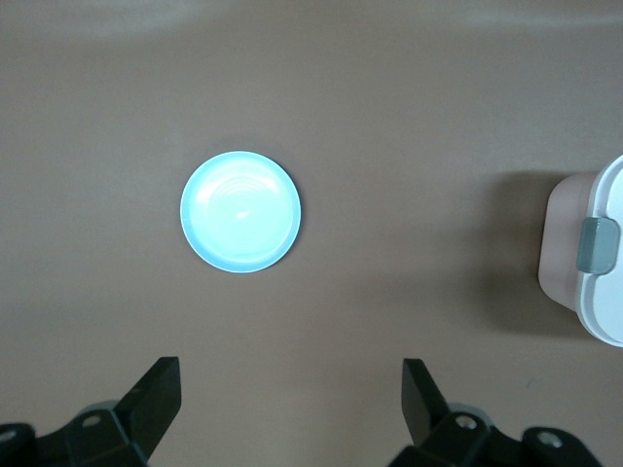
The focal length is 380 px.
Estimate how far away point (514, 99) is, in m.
0.564
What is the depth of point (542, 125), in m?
0.567
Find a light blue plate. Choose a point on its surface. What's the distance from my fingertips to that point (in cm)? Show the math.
Where the fingertips would meet: pixel (290, 380), depth ≈ 16.4 cm
Light blue plate: pixel (240, 203), depth ≈ 58.4 cm
Ahead = object depth - fingertip depth = 58.4 - 16.4 = 42.0 cm
Right of the fingertips ≈ -10.4 cm
Down from the fingertips ≈ -11.5 cm
Straight-line distance = √(ahead² + right² + down²) = √(42.0² + (-10.4)² + (-11.5)²) = 44.8 cm
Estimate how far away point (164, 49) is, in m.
0.573
